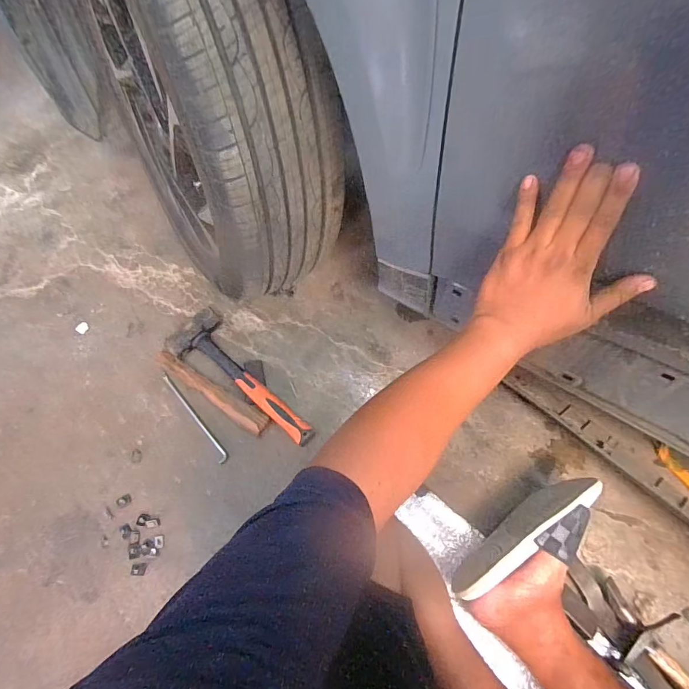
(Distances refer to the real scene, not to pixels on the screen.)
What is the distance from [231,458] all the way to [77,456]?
0.319 metres

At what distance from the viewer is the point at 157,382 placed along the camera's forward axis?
2.838ft

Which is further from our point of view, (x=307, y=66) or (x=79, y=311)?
(x=79, y=311)

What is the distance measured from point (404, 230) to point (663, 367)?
36.9 centimetres

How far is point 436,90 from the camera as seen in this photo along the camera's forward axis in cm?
42.2

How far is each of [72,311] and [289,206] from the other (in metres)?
0.694

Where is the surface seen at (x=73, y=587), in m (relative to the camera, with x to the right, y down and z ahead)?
(-0.486, 0.436, 0.648)

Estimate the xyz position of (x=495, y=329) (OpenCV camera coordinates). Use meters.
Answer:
(0.152, -0.011, 0.432)

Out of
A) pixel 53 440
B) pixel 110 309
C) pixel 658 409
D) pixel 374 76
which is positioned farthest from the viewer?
pixel 110 309

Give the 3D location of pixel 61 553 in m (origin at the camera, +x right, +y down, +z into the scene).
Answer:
(-0.517, 0.382, 0.666)

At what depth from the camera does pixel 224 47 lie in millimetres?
491

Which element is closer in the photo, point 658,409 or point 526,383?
point 658,409

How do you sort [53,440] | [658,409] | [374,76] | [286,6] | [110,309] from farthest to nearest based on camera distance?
1. [110,309]
2. [53,440]
3. [658,409]
4. [286,6]
5. [374,76]

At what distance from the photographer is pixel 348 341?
922 millimetres

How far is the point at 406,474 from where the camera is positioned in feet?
1.181

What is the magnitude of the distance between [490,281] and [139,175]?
1.158m

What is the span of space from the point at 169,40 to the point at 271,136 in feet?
0.471

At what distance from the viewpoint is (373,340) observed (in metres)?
0.924

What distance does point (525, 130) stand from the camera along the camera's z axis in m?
0.412

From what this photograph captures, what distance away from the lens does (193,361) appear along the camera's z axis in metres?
0.869

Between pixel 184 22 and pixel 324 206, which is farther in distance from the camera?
pixel 324 206

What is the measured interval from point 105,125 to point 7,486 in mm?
891

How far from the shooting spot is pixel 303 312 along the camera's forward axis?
971mm
